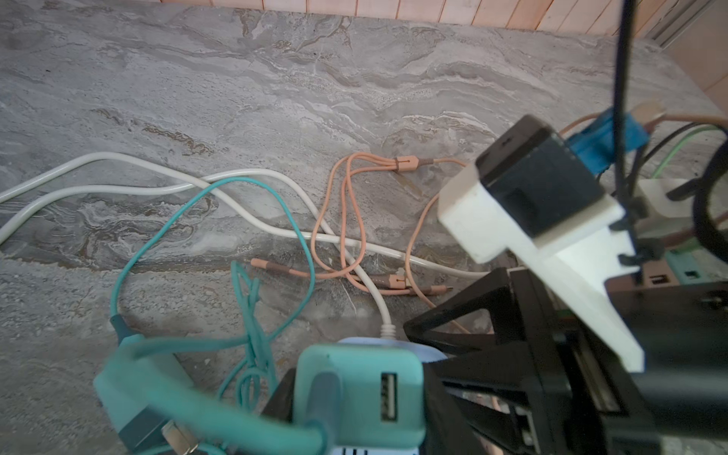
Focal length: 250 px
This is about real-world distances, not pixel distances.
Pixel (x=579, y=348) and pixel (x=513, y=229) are 0.061 m apart.
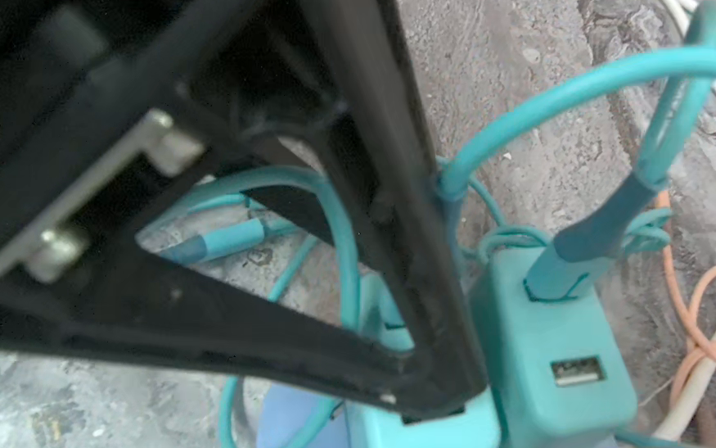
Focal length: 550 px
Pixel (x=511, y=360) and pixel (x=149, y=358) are 0.065 m apart.
